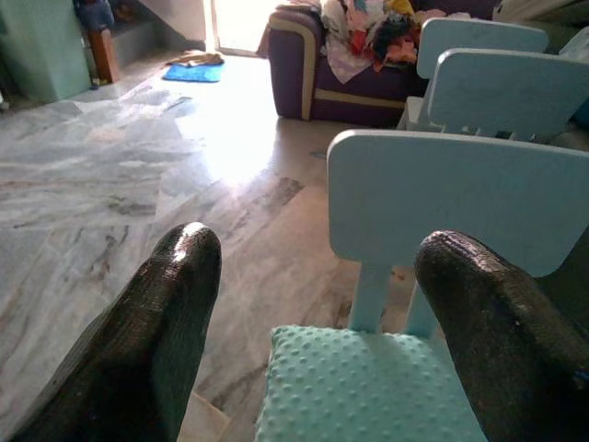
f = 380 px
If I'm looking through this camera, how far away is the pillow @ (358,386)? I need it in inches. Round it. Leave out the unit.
19
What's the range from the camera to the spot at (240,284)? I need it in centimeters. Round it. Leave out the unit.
109
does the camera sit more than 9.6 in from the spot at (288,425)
yes
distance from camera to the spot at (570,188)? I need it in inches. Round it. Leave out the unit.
19
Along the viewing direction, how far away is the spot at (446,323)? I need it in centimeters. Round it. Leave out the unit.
9
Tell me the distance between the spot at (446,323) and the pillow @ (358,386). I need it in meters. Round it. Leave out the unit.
0.45
